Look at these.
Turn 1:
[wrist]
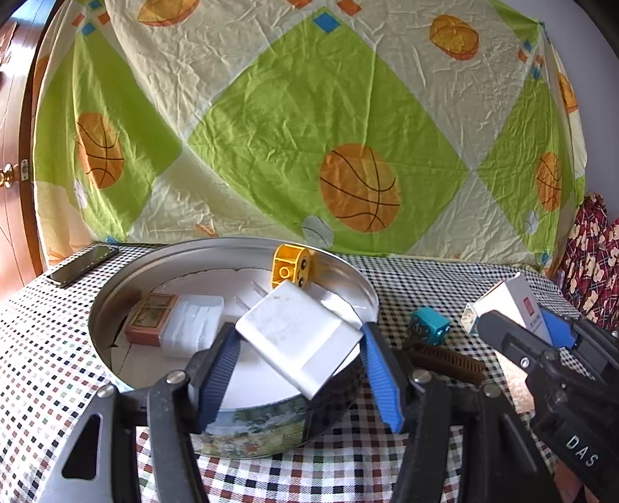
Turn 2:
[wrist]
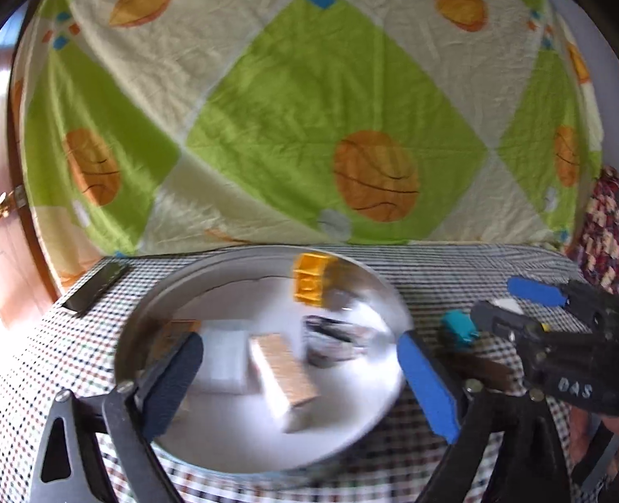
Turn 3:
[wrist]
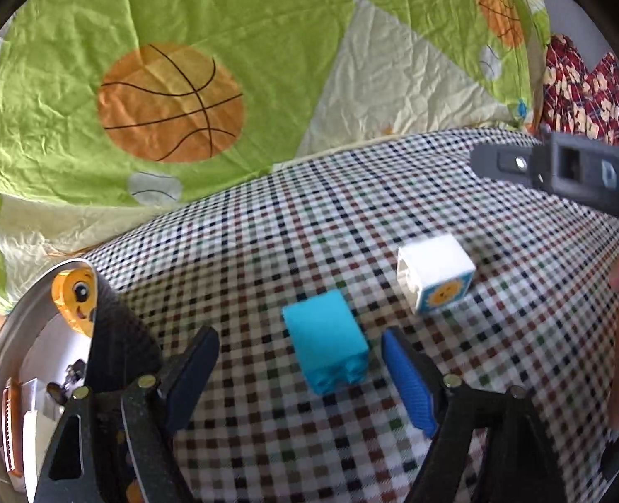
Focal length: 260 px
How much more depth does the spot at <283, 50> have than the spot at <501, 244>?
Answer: 3.9 centimetres
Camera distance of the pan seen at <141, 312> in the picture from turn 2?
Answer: 21.5 centimetres
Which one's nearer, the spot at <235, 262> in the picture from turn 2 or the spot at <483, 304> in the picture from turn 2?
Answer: the spot at <483, 304> in the picture from turn 2
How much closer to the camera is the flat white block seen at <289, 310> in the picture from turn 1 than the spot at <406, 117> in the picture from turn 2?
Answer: 22.8 centimetres
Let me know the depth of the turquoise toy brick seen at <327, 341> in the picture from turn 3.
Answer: 10.9 centimetres
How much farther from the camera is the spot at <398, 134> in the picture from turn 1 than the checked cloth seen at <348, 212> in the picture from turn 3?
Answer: 16.5 centimetres
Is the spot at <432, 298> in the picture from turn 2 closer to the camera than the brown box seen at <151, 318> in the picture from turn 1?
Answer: no
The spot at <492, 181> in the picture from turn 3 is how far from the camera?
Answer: 23.3 centimetres
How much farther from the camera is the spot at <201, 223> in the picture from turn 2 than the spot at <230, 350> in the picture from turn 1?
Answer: 32.2 centimetres
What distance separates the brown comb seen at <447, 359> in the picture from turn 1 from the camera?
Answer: 21.2 centimetres
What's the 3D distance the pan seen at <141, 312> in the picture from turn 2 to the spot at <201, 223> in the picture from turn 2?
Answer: 23.6 centimetres
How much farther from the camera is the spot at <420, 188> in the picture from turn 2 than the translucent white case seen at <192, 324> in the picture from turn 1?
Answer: 19.1 centimetres
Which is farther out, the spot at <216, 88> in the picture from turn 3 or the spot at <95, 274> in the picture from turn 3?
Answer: the spot at <216, 88> in the picture from turn 3
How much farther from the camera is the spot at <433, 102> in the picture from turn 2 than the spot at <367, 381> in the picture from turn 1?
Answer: 12.2 centimetres
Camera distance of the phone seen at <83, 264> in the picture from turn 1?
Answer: 31.8 centimetres
